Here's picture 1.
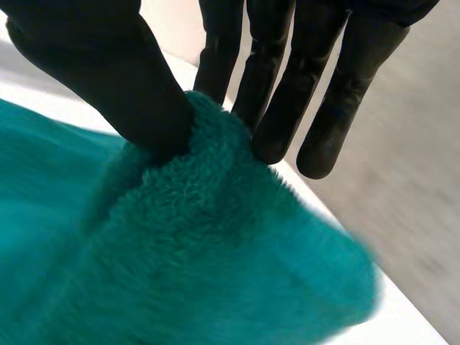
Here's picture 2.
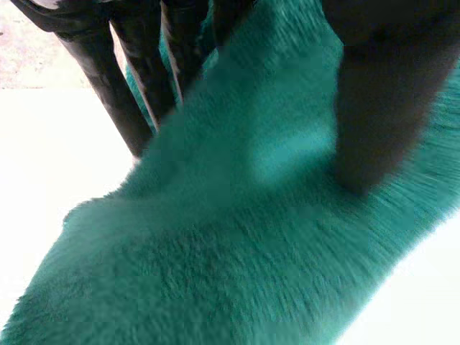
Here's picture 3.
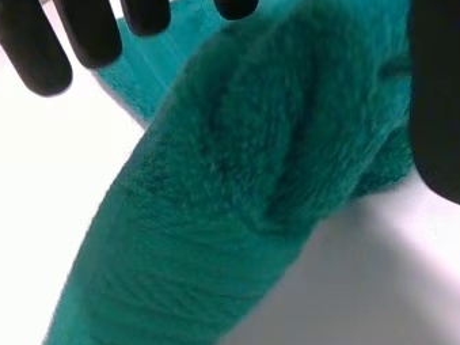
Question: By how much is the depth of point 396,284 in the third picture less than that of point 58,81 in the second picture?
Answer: 43.1 cm

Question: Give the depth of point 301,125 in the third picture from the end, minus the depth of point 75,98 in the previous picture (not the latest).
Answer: 16.3 cm

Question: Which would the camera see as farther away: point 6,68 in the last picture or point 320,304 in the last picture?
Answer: point 6,68 in the last picture

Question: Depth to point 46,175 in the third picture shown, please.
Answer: 29.7 cm

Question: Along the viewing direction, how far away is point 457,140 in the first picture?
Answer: 47.7 cm

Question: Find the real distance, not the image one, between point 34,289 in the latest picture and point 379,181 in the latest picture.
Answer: 14.7 cm

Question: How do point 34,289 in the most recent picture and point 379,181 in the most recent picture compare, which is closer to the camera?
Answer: point 379,181 in the most recent picture

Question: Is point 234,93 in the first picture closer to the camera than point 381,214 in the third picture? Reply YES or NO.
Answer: NO

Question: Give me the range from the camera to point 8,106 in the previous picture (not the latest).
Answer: 42.0 cm

